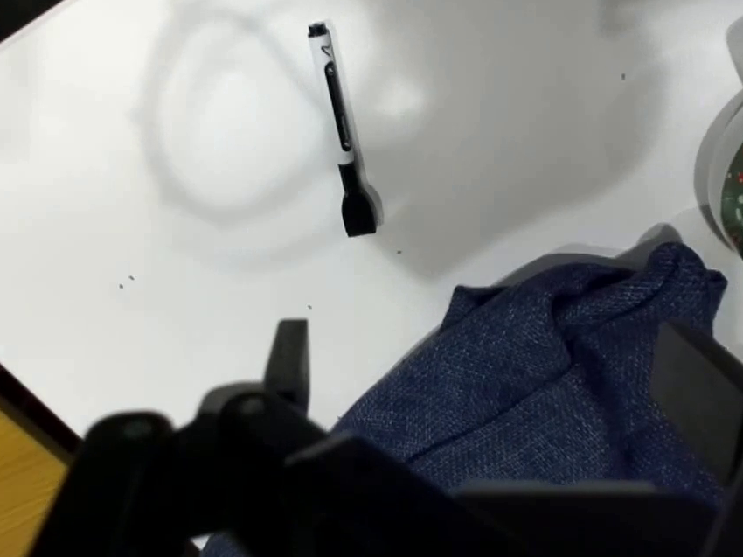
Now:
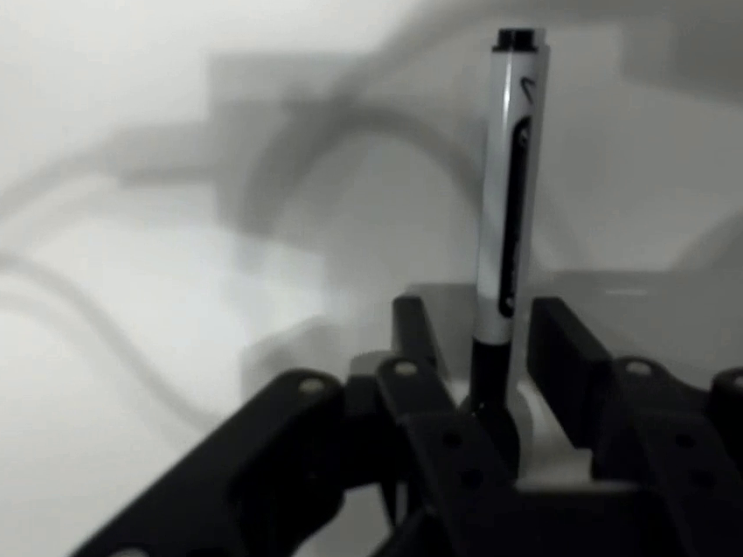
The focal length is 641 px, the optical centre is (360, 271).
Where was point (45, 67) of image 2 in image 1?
[112, 77]
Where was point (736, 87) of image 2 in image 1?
[417, 18]
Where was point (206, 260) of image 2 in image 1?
[203, 146]
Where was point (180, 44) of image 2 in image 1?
[166, 54]
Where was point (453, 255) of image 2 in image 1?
[312, 121]
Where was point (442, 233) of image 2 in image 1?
[304, 112]
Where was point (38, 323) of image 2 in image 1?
[138, 189]
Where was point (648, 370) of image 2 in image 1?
on the gripper
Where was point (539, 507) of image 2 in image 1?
on the gripper
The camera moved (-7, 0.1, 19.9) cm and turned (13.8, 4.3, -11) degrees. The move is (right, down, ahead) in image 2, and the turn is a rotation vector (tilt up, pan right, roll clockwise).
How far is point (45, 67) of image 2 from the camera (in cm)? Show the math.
Same point in image 1: (112, 77)
Lens distortion: small
Corrected for the turn = (112, 77) rotated by (-13.8, -4.3, 11) degrees = (96, 186)
Parallax in y = 186 − 67 = 119 px
Pixels from centre = 186 − 271 = -85 px
Depth = (focal length × move down − pixels from centre × move ahead) ÷ parallax = (641 × 0.1 − (-85) × 19.9) ÷ 119 = (64.1 − (-1691.5)) ÷ 119 = 1755.6 ÷ 119 = 14.8 cm
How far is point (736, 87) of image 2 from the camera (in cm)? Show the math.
Same point in image 1: (417, 18)
Lens distortion: small
Corrected for the turn = (417, 18) rotated by (-13.8, -4.3, 11) degrees = (397, 194)
Parallax in x = 397 − 736 = -339 px
Pixels from centre = 397 − 360 = 37 px
Depth = (focal length × move right − pixels from centre × move ahead) ÷ parallax = (641 × (-7) − 37 × 19.9) ÷ (-339) = (-4487 − 736.3) ÷ (-339) = -5223.3 ÷ (-339) = 15.4 cm
